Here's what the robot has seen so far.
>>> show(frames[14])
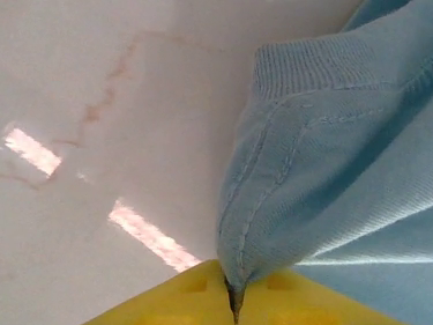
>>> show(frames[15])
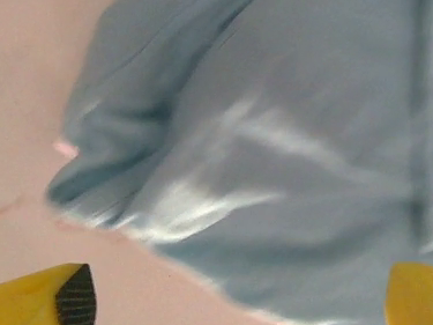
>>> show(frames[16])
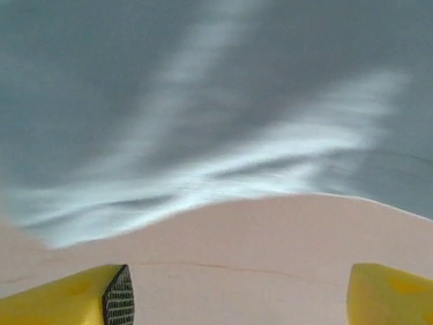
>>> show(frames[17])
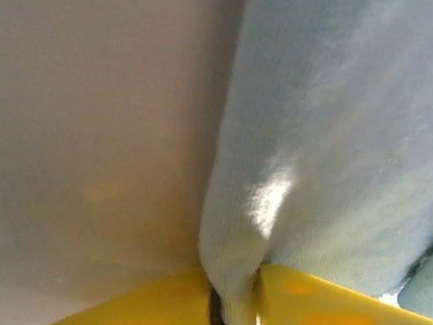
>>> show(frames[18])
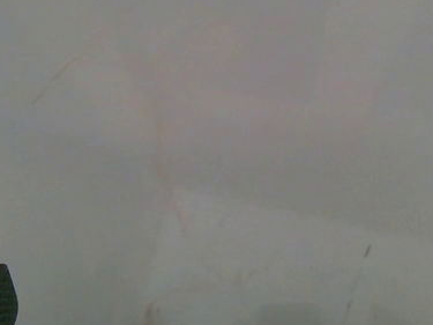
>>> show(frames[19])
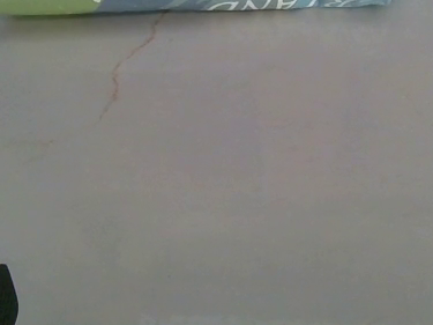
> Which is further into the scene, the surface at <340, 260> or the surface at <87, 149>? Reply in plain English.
The surface at <87, 149> is further away.
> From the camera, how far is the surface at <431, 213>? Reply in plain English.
Maybe 157 mm.
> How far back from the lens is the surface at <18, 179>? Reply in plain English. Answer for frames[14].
Roughly 207 mm.
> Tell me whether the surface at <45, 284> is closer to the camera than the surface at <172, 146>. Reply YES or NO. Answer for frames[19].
YES
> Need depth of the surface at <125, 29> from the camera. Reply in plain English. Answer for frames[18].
Maybe 192 mm.
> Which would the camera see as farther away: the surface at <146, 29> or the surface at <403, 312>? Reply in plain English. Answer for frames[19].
Farther: the surface at <146, 29>
